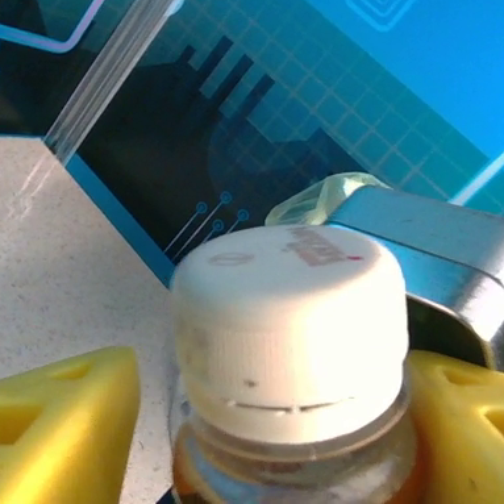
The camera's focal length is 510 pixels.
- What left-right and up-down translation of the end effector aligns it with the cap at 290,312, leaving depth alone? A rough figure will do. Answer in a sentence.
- Pointing the fingers straight at the cap at 290,312 calls for a shift of 3 millimeters to the right and 31 millimeters up.
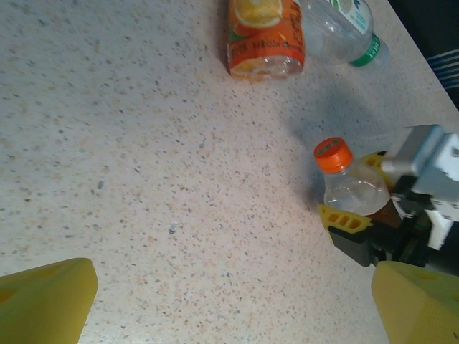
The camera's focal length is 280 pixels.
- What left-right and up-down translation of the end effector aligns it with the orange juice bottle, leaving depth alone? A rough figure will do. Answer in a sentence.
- Pointing the fingers straight at the orange juice bottle calls for a shift of 23 millimeters to the right and 65 millimeters up.
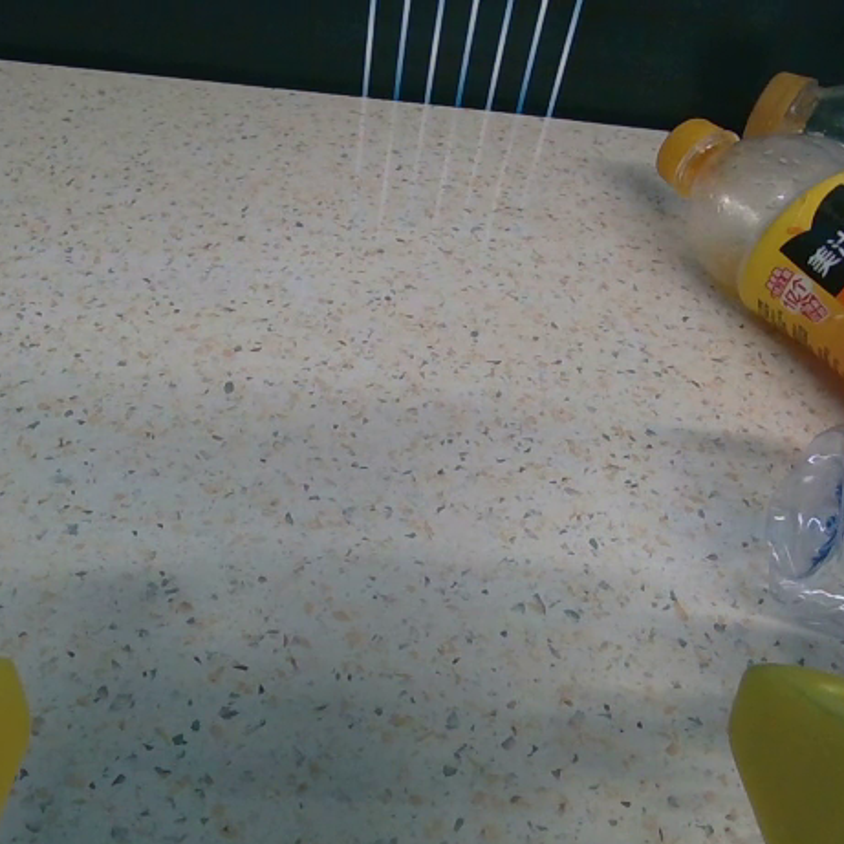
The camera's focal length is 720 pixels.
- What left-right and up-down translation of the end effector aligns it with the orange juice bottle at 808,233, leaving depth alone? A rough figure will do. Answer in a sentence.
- Pointing the fingers straight at the orange juice bottle at 808,233 calls for a shift of 153 millimeters to the right and 24 millimeters up.
